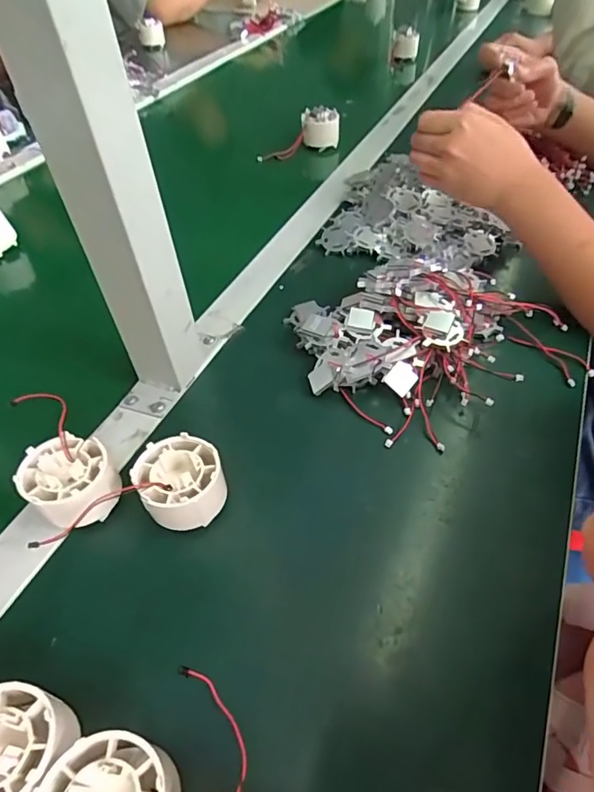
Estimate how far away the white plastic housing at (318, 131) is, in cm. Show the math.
Opposite edges: (321, 105), (321, 151)
True span: about 6.4 cm
Span in pixels = 151 - 105 = 46 px
Focal length: about 490 px
Distance = focal length * true span / span in pixels = 490 * 6.4 / 46 = 68.2 cm
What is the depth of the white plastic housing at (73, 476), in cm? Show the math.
Opposite edges: (13, 481), (121, 481)
True span: about 6.9 cm
Span in pixels = 121 - 13 = 108 px
Distance = focal length * true span / span in pixels = 490 * 6.9 / 108 = 31.3 cm
